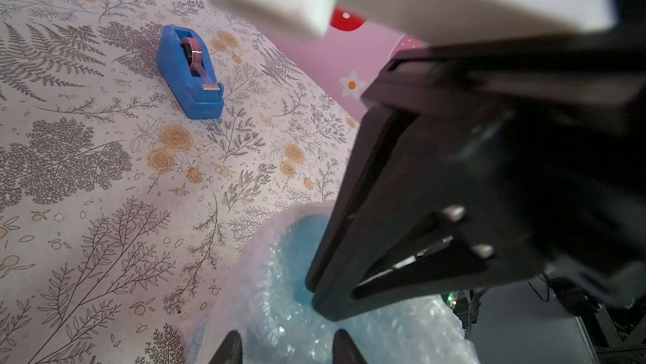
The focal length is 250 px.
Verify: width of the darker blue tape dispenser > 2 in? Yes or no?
yes
